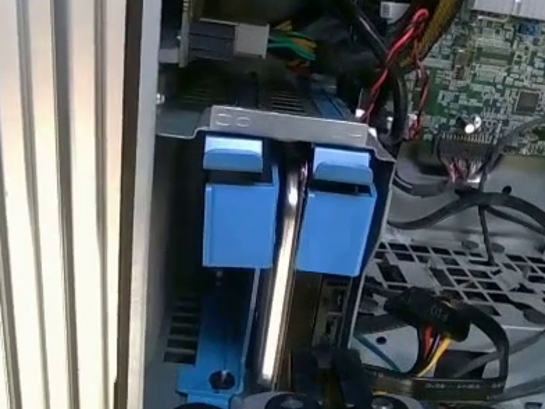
How far off is the disk at (280, 276) from whoever took this picture? A rough figure will do. Say it as you would aloud. Eighteen centimetres
Out of the spot at pixel (4, 370) and the spot at pixel (512, 124), which is closer in? The spot at pixel (512, 124)
Which one's nearer, the spot at pixel (512, 269) or the spot at pixel (284, 120)? The spot at pixel (284, 120)
So how far away from us is the spot at pixel (481, 216) in this picture? A rough figure will do. Say it as you would aloud. Thirty-one centimetres
Which has more distance from the camera: the spot at pixel (85, 202) or the spot at pixel (192, 36)? The spot at pixel (85, 202)
